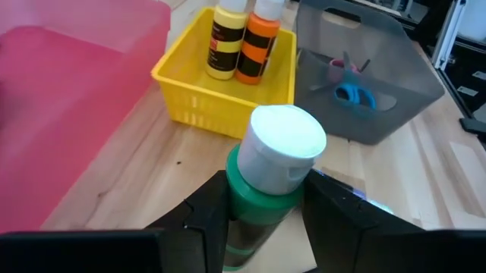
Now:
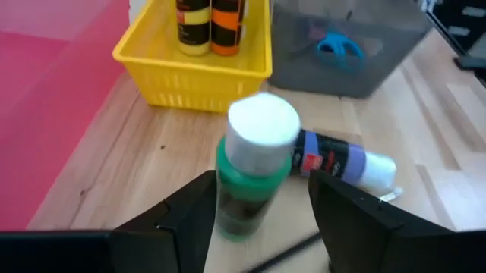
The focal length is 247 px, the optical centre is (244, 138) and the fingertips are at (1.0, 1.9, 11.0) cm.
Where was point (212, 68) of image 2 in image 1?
[233, 97]
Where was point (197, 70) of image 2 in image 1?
[220, 98]
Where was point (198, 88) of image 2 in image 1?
[219, 112]
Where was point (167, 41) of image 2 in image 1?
[198, 62]
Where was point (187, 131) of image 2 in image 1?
[203, 151]
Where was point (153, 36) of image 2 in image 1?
[187, 57]
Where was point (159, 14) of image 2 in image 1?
[195, 38]
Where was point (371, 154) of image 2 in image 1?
[372, 201]
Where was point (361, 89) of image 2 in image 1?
[370, 137]
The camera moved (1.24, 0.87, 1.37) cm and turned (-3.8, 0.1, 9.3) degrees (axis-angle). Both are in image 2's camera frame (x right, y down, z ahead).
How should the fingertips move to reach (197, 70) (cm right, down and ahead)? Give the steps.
Same point in image 1: (220, 98)
Lens distortion: small
Without the rotation = (220, 98) rotated by (3.8, -0.1, -9.3) degrees = (212, 86)
Parallax in y = 86 - 70 = 16 px
Pixels from centre = 86 - 138 = -52 px
Depth = (focal length * move down - pixels from centre * move ahead) / parallax = (247 * 0.87 - (-52) * 1.37) / 16 = (214.89 - (-71.24)) / 16 = 286.13 / 16 = 17.9 cm
Right of the camera = (x - centre x) * depth / focal length = (197 - 244) * 17.9 / 247 = -3.4 cm
Down from the camera = (y - centre y) * depth / focal length = (70 - 138) * 17.9 / 247 = -4.9 cm
Offset = (right, down, depth) - fingertips = (-3.4, -4.9, 17.9) - (1.0, 1.9, 11.0) = (-4.4, -6.8, 6.9) cm
Between the fingers? no
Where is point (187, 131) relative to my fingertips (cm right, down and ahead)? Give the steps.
Same point in image 1: (203, 151)
Lens distortion: small
Without the rotation = (203, 151) rotated by (3.8, -0.1, -9.3) degrees = (204, 141)
Parallax in x = 204 - 187 = 17 px
Pixels from centre = 204 - 244 = -40 px
Depth = (focal length * move right - pixels from centre * move ahead) / parallax = (247 * 1.24 - (-40) * 1.37) / 17 = (306.28 - (-54.8)) / 17 = 361.08 / 17 = 21.2 cm
Right of the camera = (x - centre x) * depth / focal length = (187 - 244) * 21.2 / 247 = -4.9 cm
Down from the camera = (y - centre y) * depth / focal length = (131 - 138) * 21.2 / 247 = -0.6 cm
Offset = (right, down, depth) - fingertips = (-4.9, -0.6, 21.2) - (1.0, 1.9, 11.0) = (-5.9, -2.5, 10.2) cm
Between the fingers? no
